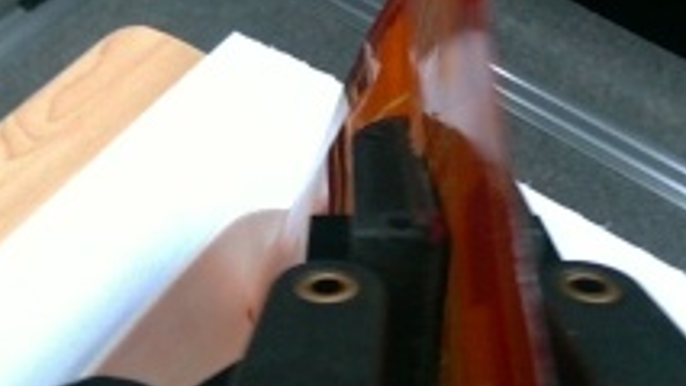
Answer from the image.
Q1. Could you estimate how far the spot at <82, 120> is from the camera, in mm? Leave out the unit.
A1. 382

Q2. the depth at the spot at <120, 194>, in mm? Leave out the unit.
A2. 339

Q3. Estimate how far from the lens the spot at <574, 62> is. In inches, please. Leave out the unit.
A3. 50.1

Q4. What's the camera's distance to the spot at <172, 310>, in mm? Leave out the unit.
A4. 294

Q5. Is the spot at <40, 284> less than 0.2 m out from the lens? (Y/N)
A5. N

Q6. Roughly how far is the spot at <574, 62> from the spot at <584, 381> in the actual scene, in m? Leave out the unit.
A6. 1.303

